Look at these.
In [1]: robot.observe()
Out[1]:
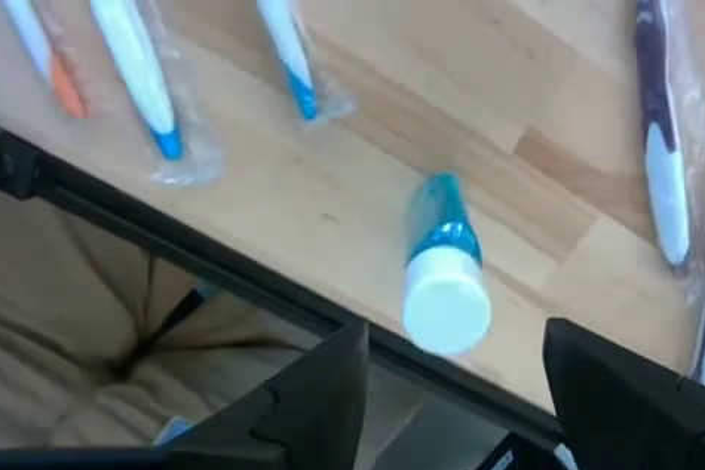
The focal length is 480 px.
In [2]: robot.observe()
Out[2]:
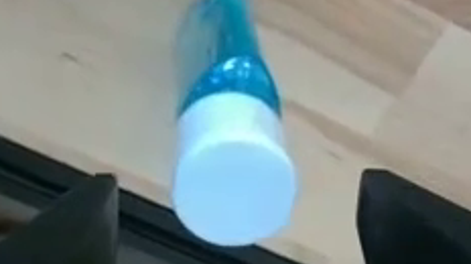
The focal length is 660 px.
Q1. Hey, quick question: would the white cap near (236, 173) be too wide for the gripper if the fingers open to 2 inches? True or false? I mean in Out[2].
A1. false

